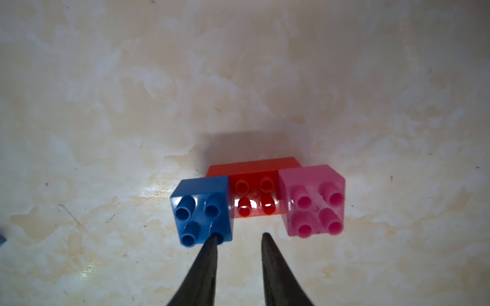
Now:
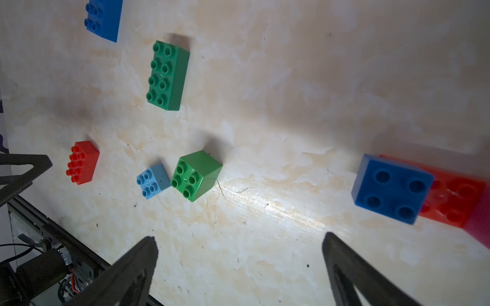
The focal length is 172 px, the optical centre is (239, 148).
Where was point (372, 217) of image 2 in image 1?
hidden
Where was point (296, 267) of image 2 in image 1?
hidden
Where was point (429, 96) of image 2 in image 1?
[267, 75]
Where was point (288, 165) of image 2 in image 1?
[153, 175]
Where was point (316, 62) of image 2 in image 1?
[147, 43]
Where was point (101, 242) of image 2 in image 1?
out of view
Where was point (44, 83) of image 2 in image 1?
out of view
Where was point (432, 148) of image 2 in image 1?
[280, 128]
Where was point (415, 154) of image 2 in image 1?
[269, 136]
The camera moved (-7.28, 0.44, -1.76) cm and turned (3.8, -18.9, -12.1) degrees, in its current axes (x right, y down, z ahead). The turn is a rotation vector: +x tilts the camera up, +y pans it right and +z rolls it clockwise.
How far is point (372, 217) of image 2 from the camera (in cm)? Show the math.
Match in image 1: hidden, so can't triangulate
Depth by eye: about 14.8 cm
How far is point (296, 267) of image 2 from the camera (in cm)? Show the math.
Match in image 1: hidden, so can't triangulate
Depth by eye: about 18.2 cm
